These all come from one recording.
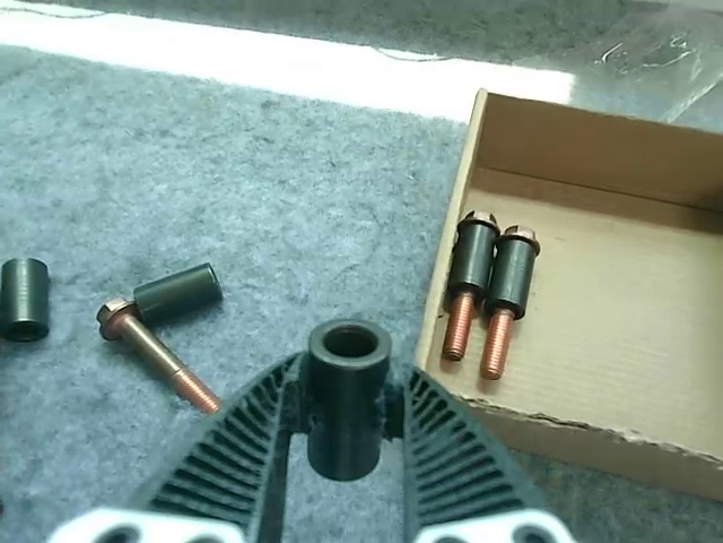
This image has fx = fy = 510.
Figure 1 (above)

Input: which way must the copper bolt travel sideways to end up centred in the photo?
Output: right
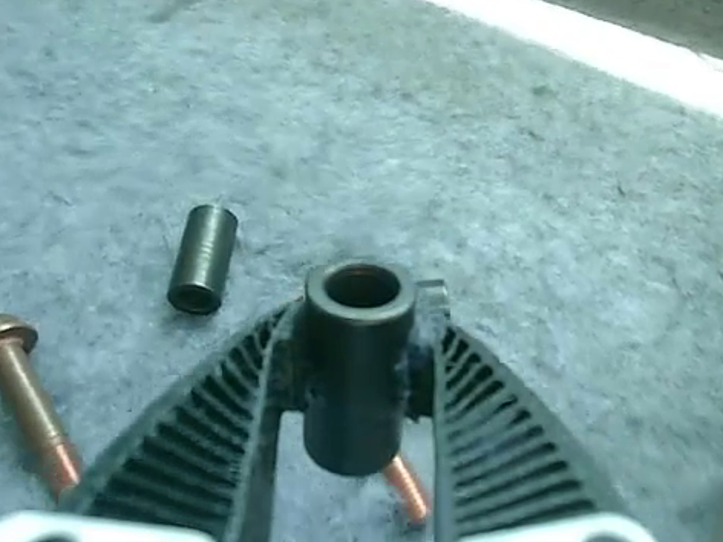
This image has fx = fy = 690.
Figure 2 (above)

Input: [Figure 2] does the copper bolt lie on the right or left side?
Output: left
